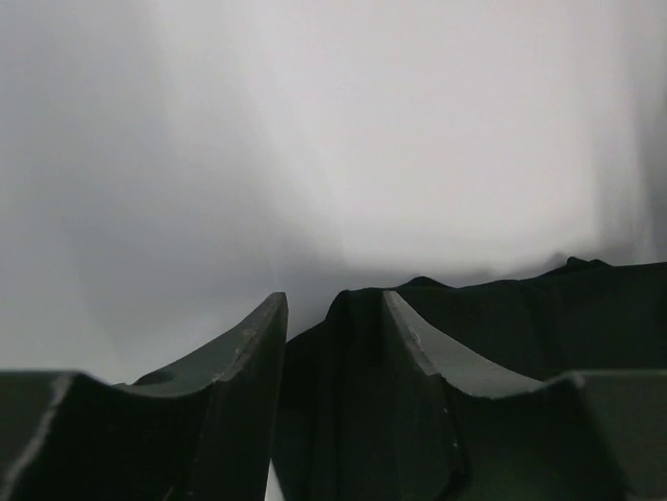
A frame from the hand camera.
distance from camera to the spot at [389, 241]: 18.4cm
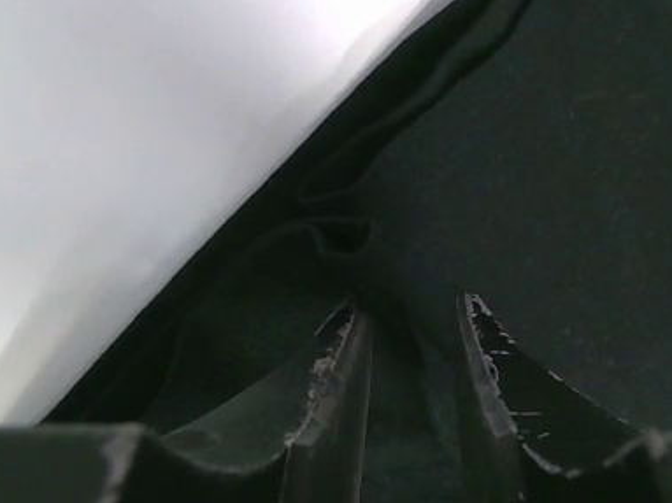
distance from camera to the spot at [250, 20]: 15.0cm
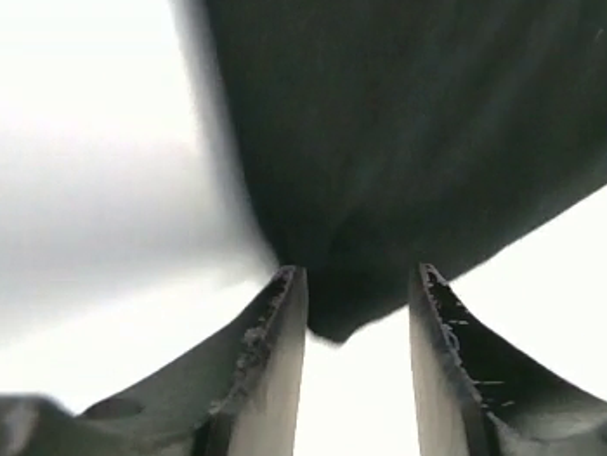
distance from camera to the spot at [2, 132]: 11.1cm
